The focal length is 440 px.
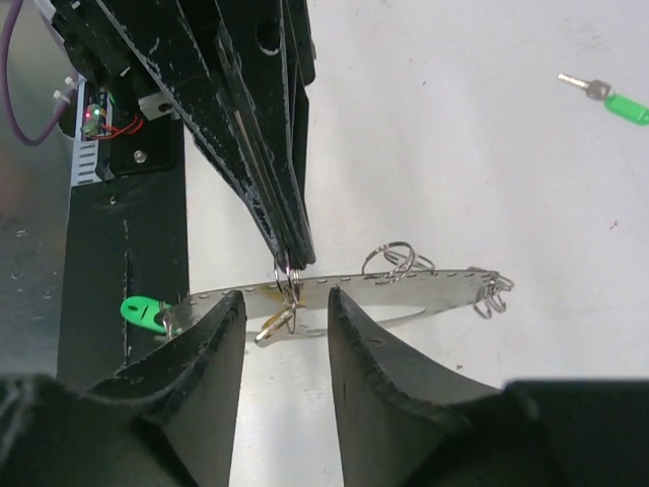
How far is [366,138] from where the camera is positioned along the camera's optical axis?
0.469 metres

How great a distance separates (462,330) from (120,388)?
364 millimetres

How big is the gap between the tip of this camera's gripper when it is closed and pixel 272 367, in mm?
252

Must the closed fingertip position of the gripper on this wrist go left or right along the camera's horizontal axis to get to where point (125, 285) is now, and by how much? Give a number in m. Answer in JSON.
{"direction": "left", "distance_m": 0.181}

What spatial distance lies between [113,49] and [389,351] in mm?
402

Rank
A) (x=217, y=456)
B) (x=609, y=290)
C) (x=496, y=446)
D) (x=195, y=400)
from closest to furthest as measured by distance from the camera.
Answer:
(x=496, y=446), (x=195, y=400), (x=217, y=456), (x=609, y=290)

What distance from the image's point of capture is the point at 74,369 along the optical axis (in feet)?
1.251

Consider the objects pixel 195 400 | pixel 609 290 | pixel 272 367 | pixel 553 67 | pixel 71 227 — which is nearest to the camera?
pixel 195 400

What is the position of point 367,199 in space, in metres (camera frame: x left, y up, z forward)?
(-0.042, 0.044, 0.442)

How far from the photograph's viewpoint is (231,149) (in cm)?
14.1

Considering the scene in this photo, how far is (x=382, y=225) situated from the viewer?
1.414 feet

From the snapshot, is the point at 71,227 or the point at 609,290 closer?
the point at 609,290

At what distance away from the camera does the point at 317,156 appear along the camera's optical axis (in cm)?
46.1

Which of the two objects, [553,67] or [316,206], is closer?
[316,206]

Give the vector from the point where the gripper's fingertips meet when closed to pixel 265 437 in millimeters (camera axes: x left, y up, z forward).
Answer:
(37, -143, 211)

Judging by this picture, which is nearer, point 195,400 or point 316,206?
point 195,400

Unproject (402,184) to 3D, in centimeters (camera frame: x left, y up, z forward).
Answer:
(-7.7, 6.0, 44.8)

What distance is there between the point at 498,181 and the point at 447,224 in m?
0.072

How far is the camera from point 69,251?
423 mm

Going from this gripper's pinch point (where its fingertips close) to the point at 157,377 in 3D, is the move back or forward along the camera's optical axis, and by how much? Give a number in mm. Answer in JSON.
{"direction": "back", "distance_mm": 74}

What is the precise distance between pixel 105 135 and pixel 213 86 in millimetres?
404

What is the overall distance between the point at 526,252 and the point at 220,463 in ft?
1.281

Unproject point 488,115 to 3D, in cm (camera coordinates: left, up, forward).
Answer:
(-17.2, 13.6, 47.8)

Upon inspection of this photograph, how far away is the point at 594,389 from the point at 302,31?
0.169 meters

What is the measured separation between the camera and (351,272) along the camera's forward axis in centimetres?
41.4

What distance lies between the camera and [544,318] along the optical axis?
1.302 feet

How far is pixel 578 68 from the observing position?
1.638 ft
